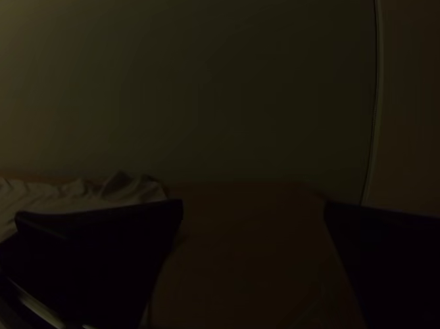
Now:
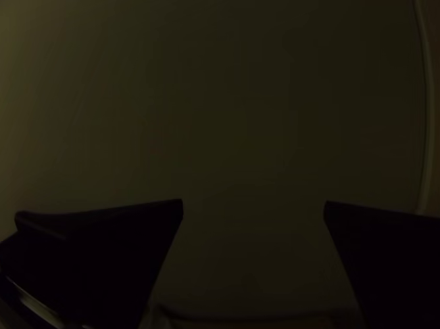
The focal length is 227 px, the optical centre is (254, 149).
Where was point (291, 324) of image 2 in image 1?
[267, 183]
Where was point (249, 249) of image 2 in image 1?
[228, 105]
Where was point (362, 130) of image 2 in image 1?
[317, 23]
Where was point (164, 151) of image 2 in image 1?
[167, 30]
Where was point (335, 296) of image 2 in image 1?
[306, 168]
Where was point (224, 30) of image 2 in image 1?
out of view
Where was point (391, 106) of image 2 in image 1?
[341, 11]
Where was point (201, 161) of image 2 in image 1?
[194, 35]
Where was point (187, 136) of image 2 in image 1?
[185, 19]
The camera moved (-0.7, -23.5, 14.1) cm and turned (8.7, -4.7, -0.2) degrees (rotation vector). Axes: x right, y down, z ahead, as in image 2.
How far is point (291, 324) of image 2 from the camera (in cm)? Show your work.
Match in image 1: (267, 183)
Lens distortion: too large to triangulate
Estimated depth ≈ 40.1 cm
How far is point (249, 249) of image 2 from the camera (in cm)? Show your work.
Match in image 1: (228, 105)
Lens distortion: too large to triangulate
Estimated depth ≈ 44.3 cm
